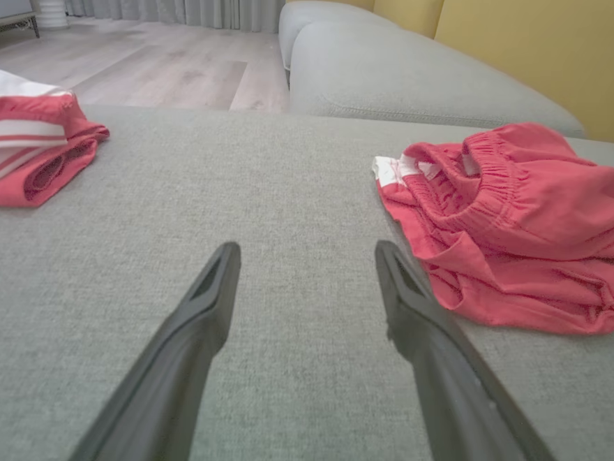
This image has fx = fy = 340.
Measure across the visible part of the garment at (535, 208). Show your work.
Real size ≈ 13.2 cm
Edge pixels: (506, 126), (580, 333)
Size in the image = √((580 − 506)² + (333 − 126)²) = 220 px
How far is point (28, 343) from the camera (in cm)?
14.5
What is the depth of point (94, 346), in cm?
14.7
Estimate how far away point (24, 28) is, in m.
2.446
